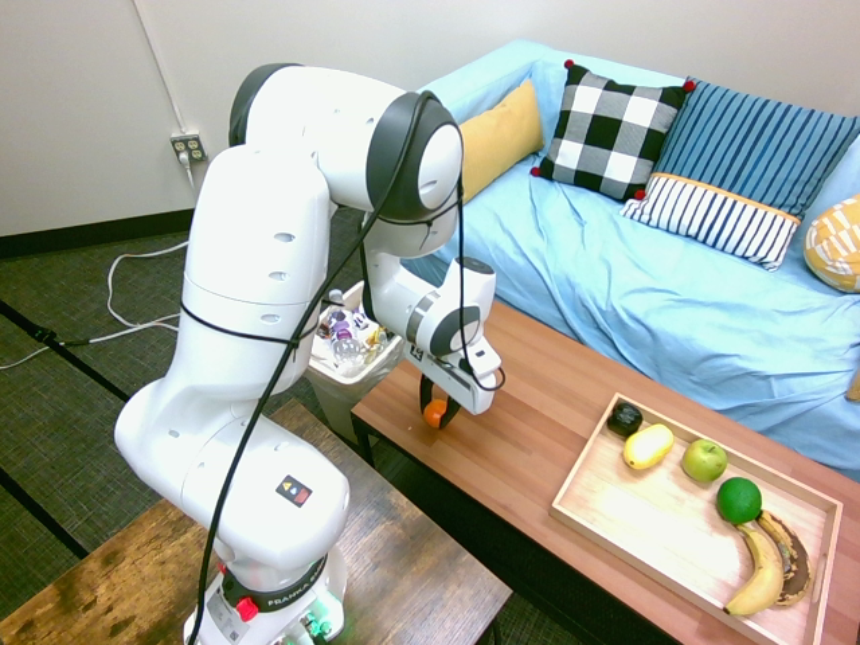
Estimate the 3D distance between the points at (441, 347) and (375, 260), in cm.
16.5
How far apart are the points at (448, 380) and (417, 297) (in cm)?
21.6
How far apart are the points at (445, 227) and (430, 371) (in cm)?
43.4
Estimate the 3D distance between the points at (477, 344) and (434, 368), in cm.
10.8
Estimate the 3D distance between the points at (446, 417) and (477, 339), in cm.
18.3
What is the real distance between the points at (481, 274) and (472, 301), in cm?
4.6
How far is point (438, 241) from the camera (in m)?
0.626
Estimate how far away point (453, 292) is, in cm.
81.9
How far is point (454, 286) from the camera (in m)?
0.825
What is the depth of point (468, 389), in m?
0.934
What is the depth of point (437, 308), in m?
0.799
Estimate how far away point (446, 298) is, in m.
0.809
